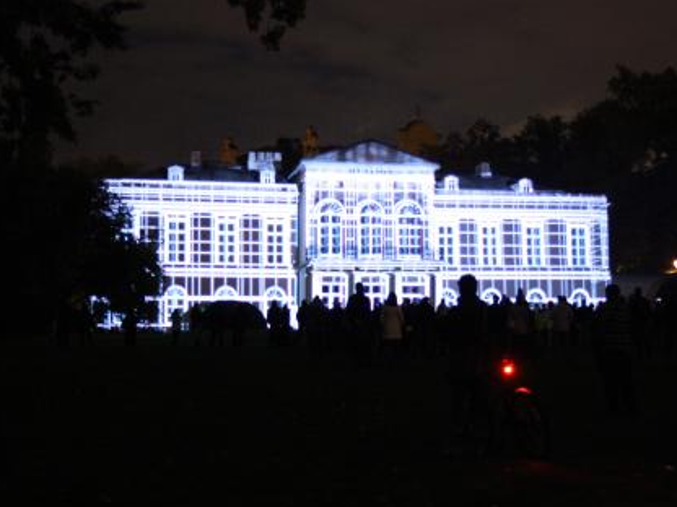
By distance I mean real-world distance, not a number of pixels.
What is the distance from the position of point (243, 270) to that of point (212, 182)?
211 inches

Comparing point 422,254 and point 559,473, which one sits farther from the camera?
point 422,254

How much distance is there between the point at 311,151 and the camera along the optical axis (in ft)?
245

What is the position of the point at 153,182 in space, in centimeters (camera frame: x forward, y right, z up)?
(6800, -1038, 399)

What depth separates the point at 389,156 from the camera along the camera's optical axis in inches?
2732

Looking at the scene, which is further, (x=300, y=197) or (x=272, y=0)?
(x=300, y=197)

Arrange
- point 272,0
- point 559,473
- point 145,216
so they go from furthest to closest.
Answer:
point 145,216 > point 272,0 > point 559,473

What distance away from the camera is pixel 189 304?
69714mm

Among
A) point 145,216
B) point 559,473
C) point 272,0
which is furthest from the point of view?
point 145,216

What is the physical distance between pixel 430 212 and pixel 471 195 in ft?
12.0

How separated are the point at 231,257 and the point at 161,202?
16.7 ft

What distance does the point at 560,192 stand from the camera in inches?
2912

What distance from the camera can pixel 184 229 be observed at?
68554mm

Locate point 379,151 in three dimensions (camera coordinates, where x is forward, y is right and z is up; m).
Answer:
(69.22, 2.39, 5.87)

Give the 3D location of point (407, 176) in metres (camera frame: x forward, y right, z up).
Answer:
(69.87, 4.03, 4.51)

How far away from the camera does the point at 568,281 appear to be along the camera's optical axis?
2902 inches

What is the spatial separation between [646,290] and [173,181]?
92.5 ft

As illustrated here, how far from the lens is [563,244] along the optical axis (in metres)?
74.1

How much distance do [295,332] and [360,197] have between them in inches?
826

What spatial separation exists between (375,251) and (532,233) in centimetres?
1095

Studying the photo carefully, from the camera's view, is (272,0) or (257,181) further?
(257,181)

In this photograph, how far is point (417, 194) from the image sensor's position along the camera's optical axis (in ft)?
230

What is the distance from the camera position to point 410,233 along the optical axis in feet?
230
